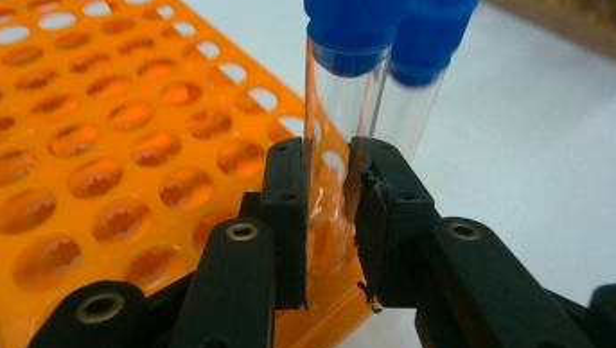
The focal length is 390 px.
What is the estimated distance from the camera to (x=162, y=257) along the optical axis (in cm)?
11.6

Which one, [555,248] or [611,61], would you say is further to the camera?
[611,61]

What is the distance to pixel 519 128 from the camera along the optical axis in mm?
232

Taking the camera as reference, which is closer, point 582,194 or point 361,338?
point 361,338

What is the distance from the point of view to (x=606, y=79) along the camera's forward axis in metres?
0.27

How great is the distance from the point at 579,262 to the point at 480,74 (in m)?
0.14

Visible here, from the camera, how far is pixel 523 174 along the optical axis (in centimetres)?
20.9

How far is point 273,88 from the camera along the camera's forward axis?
16.7cm

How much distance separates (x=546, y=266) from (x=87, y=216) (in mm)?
185

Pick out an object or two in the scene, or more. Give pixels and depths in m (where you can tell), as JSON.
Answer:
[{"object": "blue cap", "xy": [354, 4]}, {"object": "orange rack", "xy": [90, 122], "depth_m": 0.147}]

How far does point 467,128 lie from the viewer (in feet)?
0.75

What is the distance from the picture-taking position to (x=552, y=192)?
0.20 m

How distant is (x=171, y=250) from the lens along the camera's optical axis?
0.382ft

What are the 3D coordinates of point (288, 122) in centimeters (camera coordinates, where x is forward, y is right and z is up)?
(16.1, -0.8, 2.1)

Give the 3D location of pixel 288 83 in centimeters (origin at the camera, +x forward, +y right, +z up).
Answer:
(24.5, -1.3, 5.8)

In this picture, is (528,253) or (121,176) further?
(528,253)

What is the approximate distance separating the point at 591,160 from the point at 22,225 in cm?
26.7

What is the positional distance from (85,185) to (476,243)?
124 millimetres
